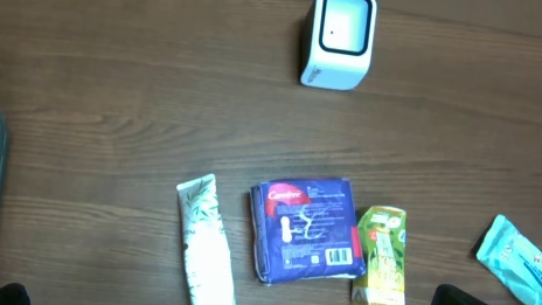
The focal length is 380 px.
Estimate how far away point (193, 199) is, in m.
0.47
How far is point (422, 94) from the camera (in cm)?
60.9
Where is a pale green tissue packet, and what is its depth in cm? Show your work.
Pixel: (537, 281)
Opposite edges: (506, 285), (538, 250)
Apparent size = √((538 - 506)² + (285 - 250)²) = 47 px
True size ≈ 7.0 cm
Depth = focal length × true size / apparent size = 380 × 7.0 / 47 = 56.6 cm
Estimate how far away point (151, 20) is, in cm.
56.5
